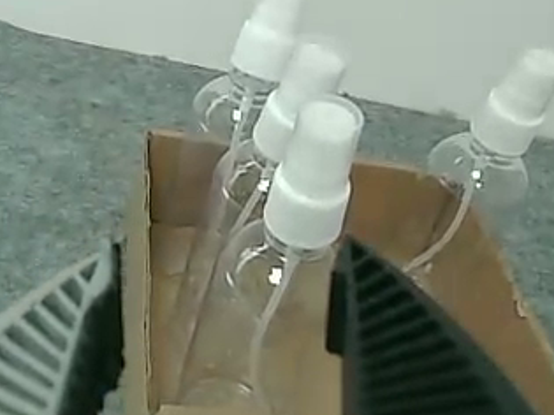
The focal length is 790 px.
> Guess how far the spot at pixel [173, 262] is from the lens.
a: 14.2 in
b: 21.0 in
a: 14.2 in
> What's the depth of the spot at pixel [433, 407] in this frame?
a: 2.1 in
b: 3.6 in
b: 3.6 in
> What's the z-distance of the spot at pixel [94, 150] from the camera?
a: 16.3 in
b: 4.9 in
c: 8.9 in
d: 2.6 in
a: 16.3 in
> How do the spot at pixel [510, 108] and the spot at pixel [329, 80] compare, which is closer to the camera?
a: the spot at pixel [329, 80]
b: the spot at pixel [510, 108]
a: the spot at pixel [329, 80]
